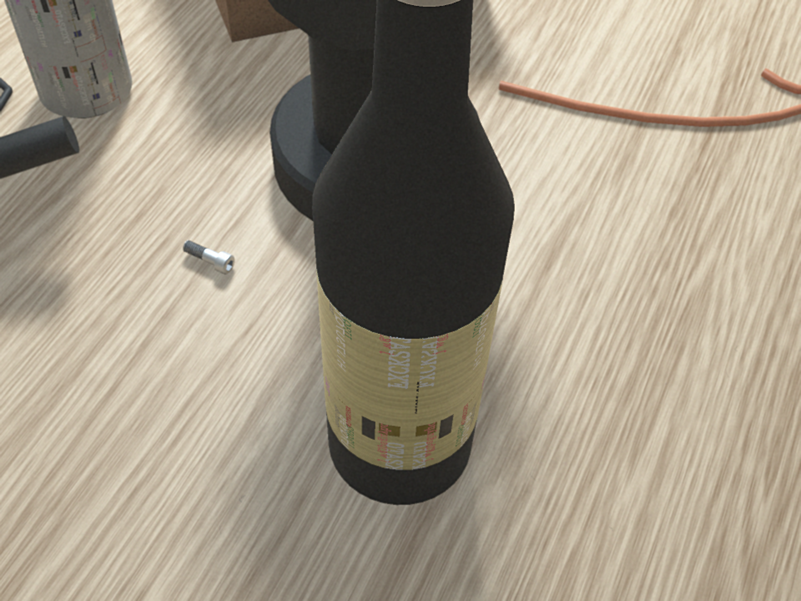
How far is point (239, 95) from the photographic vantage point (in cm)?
66.6

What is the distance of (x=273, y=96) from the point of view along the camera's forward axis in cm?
66.6

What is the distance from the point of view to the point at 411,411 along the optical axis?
413 mm

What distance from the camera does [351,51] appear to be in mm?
512

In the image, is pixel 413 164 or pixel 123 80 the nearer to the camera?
pixel 413 164

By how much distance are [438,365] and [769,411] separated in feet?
0.776

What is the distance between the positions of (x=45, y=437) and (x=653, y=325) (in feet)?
1.122

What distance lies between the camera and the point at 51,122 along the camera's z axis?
0.540m

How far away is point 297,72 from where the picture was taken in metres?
0.682

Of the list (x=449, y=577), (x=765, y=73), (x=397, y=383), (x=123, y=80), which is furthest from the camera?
(x=765, y=73)

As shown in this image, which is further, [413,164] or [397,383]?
[397,383]

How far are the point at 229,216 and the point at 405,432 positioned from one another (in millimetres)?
232

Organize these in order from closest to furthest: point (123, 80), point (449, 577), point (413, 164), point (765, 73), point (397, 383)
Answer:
1. point (413, 164)
2. point (397, 383)
3. point (449, 577)
4. point (123, 80)
5. point (765, 73)

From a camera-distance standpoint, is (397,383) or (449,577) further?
(449,577)

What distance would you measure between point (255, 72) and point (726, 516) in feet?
1.396

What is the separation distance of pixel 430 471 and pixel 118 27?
0.362 metres

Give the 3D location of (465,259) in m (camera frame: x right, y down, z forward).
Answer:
(0.023, -0.015, 0.340)

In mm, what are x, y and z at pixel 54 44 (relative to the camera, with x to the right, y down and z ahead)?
(-212, -157, 591)

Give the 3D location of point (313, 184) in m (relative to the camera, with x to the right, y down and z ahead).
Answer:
(-0.052, -0.068, 0.572)

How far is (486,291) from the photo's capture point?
365 millimetres

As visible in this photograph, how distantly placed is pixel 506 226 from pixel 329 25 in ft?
0.615

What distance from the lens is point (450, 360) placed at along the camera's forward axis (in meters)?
0.387

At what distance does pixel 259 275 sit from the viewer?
22.57 inches
